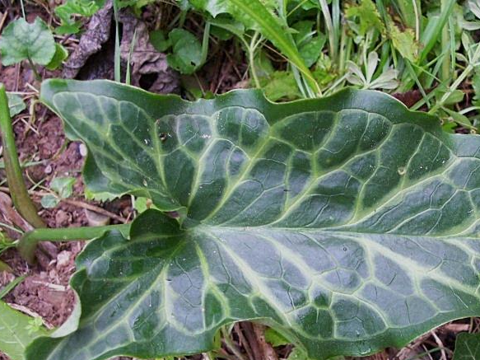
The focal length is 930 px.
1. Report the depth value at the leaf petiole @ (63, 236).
42.6 centimeters.
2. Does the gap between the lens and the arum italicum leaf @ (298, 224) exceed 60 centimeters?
No.
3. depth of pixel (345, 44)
47.4 centimeters.
